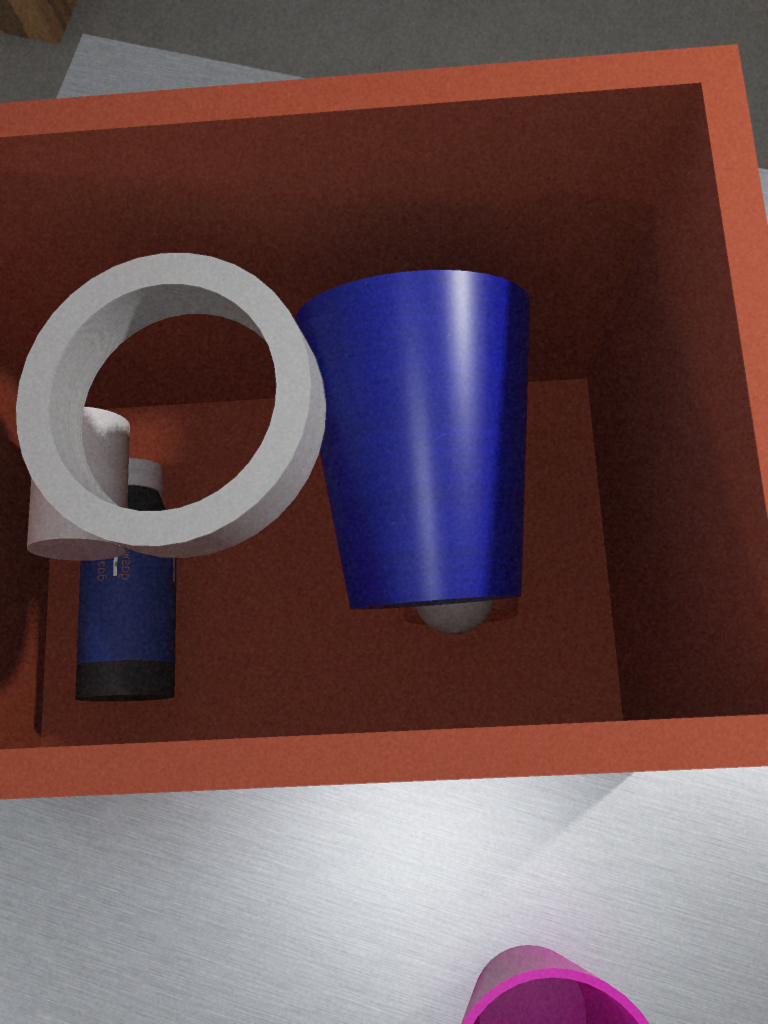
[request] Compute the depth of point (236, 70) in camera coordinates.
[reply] 53.9cm
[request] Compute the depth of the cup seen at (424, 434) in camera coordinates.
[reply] 29.8cm
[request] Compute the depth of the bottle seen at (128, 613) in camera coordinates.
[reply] 41.5cm
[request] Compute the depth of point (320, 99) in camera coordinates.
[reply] 27.2cm
